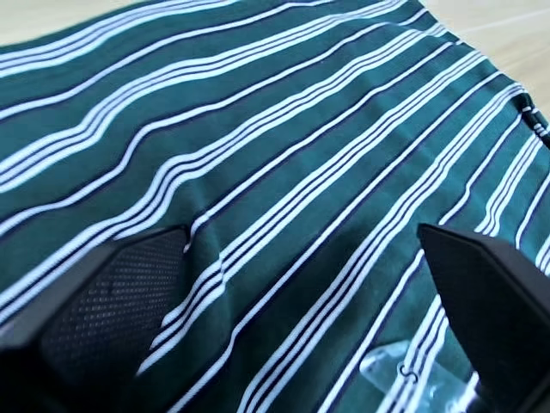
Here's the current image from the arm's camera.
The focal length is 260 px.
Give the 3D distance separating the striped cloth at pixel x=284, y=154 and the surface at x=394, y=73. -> 11.2cm
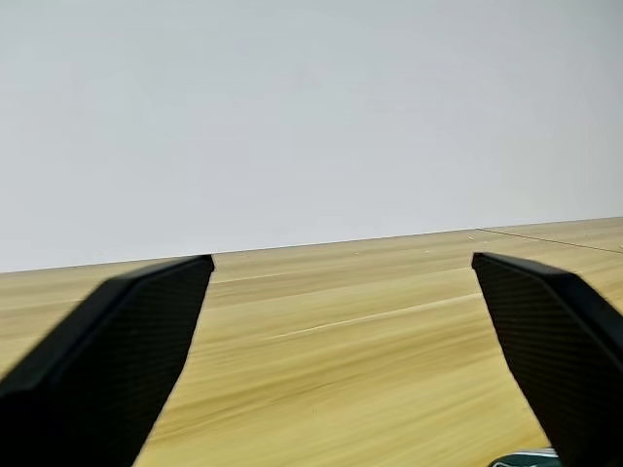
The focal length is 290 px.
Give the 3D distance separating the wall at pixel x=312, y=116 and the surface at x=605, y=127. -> 103.4cm
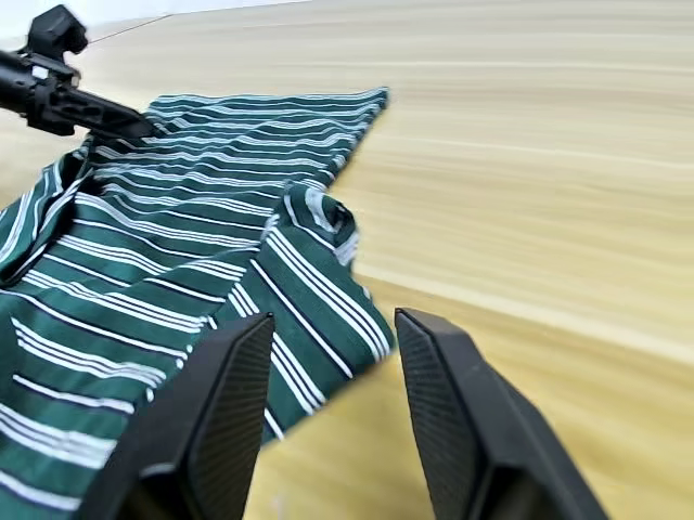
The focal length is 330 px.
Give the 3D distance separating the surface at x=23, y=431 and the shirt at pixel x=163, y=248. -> 11.6cm
